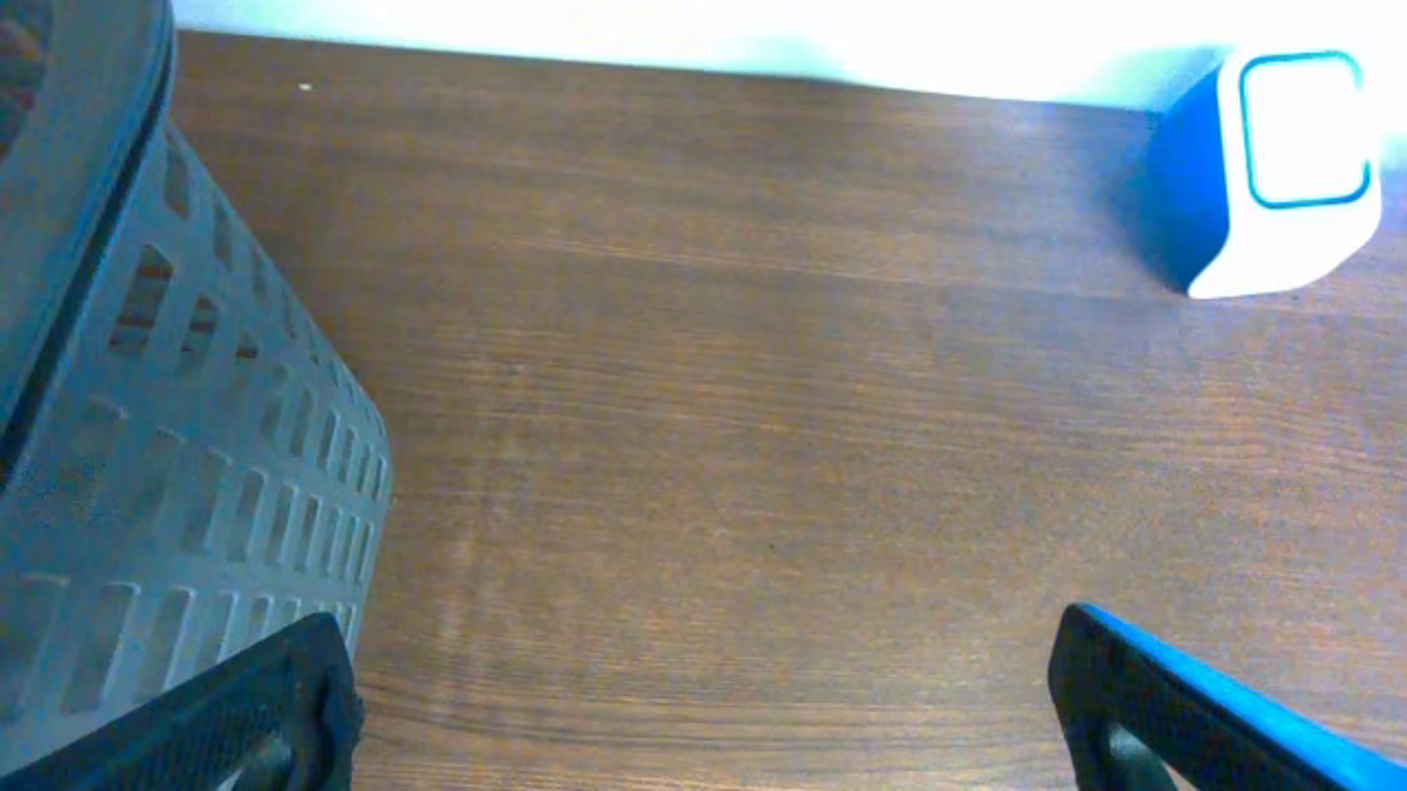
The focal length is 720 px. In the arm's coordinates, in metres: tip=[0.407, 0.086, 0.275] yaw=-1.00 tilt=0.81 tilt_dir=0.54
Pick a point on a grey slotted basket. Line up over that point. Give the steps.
Grey slotted basket: pixel (198, 460)
Going straight down, the gripper lands at: (684, 659)
Gap right in the picture ≈ -0.136 m
Gap up in the picture ≈ 0.048 m
Picture right, in the arm's axes = (cos(yaw), sin(yaw)) = (cos(-1.00), sin(-1.00)) = (0.540, -0.841)
Picture up, in the arm's axes = (-sin(yaw), cos(yaw)) = (0.841, 0.540)
Move = gap right × picture right + gap up × picture up = -0.136 × (0.540, -0.841) + 0.048 × (0.841, 0.540) = (-0.033, 0.140) m
Goal = tip + move = (0.407, 0.086) + (-0.033, 0.140) = (0.374, 0.226) m
Length of the move = √((-0.033)² + 0.140²) = 0.144 m
Lined up before moving (within 0.02 m)? 0.144 ≥ 0.02, so no
